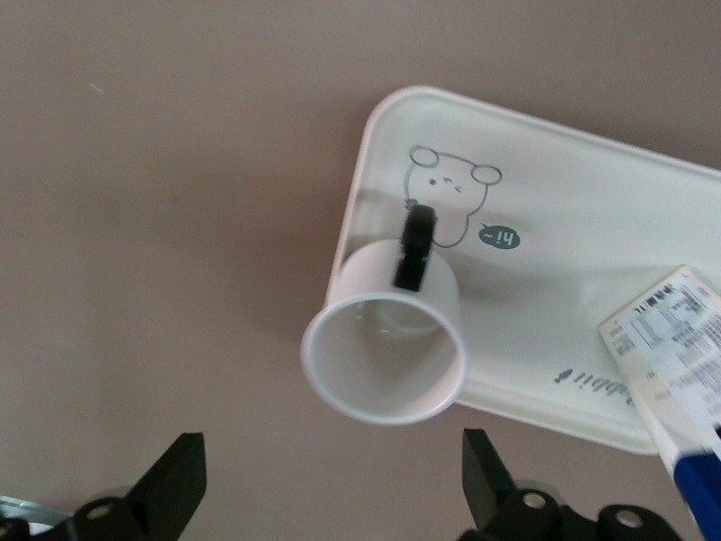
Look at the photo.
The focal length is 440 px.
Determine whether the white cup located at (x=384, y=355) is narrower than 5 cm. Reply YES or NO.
NO

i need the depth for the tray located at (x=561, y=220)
28.4 cm

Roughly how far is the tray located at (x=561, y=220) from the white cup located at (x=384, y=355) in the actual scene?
15.4 cm

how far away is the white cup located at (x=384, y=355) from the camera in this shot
32.5 cm

